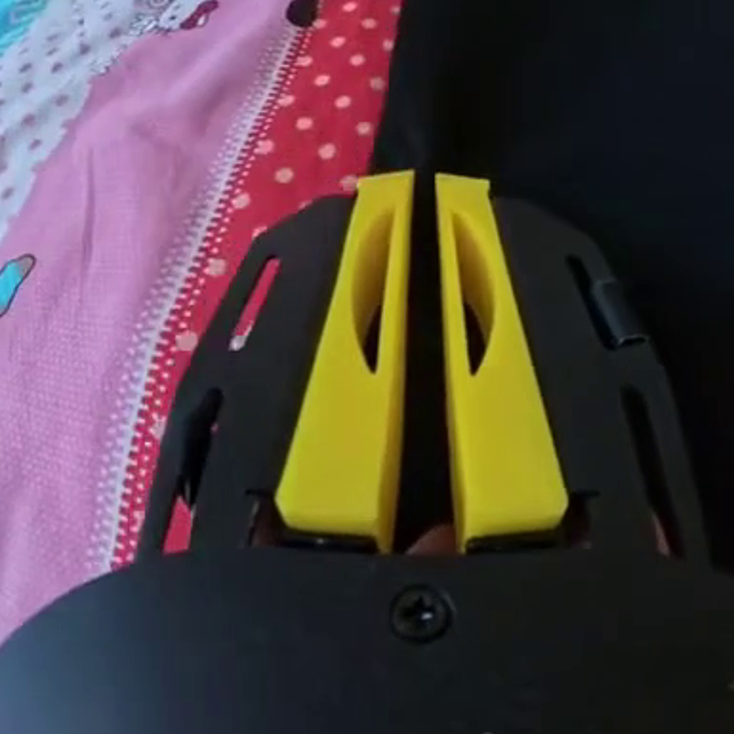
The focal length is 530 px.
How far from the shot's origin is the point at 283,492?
0.231 ft

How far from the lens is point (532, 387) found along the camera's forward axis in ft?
0.251

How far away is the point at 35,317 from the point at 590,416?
0.203 metres

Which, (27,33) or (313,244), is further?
(27,33)

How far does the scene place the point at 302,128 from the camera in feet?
0.668

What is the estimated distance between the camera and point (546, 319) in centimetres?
8.3

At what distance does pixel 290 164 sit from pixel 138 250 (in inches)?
2.70

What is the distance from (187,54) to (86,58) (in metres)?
0.068

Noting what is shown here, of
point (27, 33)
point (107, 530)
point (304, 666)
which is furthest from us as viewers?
point (27, 33)

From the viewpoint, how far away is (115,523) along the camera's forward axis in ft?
0.544

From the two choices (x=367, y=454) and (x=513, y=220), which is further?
(x=513, y=220)

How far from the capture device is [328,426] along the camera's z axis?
76 mm

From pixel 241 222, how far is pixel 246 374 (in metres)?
0.126

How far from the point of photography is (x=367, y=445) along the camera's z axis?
74mm

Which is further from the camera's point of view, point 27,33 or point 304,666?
point 27,33

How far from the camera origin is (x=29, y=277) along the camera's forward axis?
0.199 meters

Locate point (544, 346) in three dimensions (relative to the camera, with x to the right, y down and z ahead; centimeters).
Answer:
(2.7, -0.2, 8.0)

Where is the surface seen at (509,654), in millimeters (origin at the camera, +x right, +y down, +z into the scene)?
(13, 30, 51)

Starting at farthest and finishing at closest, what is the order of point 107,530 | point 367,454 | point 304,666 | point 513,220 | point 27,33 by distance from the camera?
point 27,33 > point 107,530 > point 513,220 > point 367,454 > point 304,666

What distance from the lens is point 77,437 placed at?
0.579 feet

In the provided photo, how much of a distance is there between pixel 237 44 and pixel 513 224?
205 millimetres

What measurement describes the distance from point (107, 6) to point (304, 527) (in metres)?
0.333

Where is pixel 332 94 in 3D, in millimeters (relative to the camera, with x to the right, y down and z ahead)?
(-17, -115, 208)
